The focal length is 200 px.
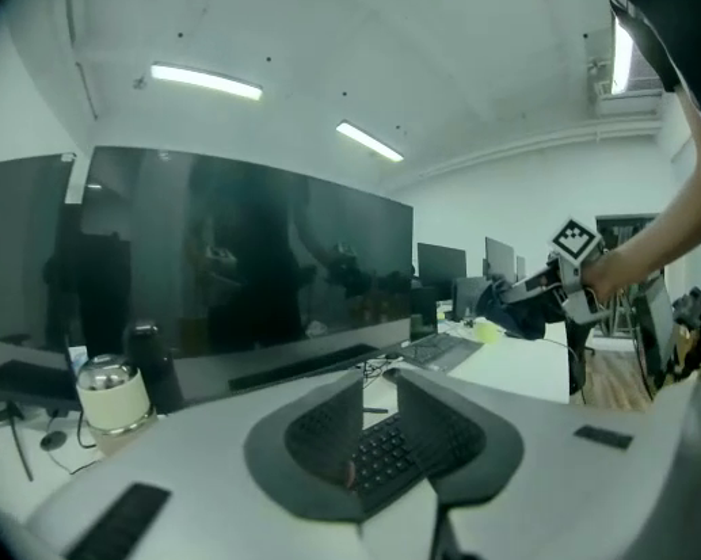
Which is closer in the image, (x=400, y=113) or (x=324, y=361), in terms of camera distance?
(x=324, y=361)

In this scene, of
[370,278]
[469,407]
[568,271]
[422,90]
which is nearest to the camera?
[469,407]

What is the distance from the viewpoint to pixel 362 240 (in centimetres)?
41.4

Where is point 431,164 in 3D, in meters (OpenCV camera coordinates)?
(1.469, -2.165, 3.292)

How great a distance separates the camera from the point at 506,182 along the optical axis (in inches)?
93.77

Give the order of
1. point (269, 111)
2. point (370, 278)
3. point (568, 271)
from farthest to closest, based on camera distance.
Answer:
1. point (269, 111)
2. point (370, 278)
3. point (568, 271)

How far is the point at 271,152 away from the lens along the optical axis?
9.309 ft

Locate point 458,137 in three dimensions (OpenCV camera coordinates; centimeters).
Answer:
(172.9, -237.9, 265.3)

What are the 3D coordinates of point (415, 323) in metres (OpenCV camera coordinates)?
(0.257, 0.176, 0.780)

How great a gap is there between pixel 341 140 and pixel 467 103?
6.964 feet

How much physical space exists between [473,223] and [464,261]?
2.017 metres

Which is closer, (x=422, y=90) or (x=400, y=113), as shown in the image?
(x=422, y=90)

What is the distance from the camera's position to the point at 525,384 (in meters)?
0.382

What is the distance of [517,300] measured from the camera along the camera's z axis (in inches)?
10.84

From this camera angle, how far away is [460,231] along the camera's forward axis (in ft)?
9.882

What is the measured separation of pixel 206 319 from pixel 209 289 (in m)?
0.043

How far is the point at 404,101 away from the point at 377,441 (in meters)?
3.354

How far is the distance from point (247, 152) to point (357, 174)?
6.733ft

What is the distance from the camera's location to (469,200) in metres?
2.861

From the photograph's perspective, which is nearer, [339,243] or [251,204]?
[251,204]

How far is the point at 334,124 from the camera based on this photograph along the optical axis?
2730mm

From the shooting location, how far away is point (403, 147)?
3181 mm

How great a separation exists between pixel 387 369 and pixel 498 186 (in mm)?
3354
